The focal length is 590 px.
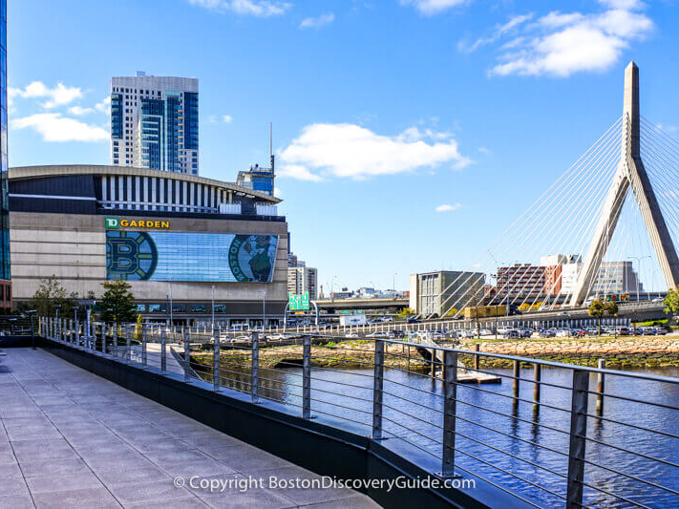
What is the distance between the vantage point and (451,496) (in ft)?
14.0

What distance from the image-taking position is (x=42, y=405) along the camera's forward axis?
1073cm

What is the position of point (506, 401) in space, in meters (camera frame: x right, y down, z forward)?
(11.07, 9.75, 39.72)

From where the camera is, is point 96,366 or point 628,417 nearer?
point 96,366

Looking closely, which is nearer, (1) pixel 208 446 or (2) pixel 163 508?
(2) pixel 163 508

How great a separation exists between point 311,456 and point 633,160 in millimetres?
64274

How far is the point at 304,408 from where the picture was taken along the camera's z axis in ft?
21.7

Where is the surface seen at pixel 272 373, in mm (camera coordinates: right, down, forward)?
(-6353, 11320, 56268)

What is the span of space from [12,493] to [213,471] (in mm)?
1888

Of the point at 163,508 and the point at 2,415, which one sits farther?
the point at 2,415

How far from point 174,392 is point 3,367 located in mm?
11058

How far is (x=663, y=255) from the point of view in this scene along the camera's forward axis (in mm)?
59419

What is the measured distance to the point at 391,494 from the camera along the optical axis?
5.07 metres

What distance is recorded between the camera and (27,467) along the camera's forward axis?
635 centimetres

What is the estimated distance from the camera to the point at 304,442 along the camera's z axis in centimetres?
646

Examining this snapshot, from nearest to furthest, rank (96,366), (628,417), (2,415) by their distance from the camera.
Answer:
(2,415), (96,366), (628,417)

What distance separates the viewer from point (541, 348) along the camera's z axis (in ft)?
224

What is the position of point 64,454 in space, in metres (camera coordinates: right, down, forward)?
(-3.26, 2.37, 6.98)

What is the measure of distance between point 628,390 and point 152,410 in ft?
128

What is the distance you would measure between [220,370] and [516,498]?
5249 mm

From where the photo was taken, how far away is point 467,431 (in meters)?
28.0

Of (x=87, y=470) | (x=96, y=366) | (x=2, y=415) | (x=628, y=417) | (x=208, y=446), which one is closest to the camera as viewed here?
(x=87, y=470)

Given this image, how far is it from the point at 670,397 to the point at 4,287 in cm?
5161
